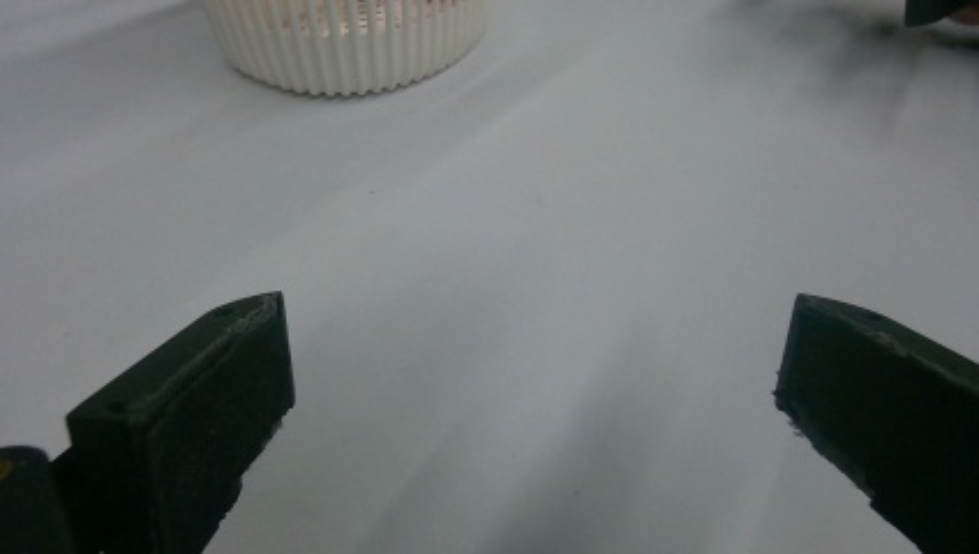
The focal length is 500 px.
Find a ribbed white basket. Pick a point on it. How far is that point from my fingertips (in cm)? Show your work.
Where the fingertips would meet: at (532, 310), depth: about 11.4 cm
Ribbed white basket: at (322, 47), depth: about 21.0 cm
Forward = object depth - fingertip depth = 21.0 - 11.4 = 9.6 cm
Right of the fingertips: about -8.0 cm
Down from the fingertips: about -10.5 cm
Distance = sqrt(forward^2 + right^2 + down^2) = sqrt(9.6^2 + (-8.0)^2 + (-10.5)^2) = 16.3 cm
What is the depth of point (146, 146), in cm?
20.8
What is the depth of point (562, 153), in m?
0.226
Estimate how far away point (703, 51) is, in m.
0.298
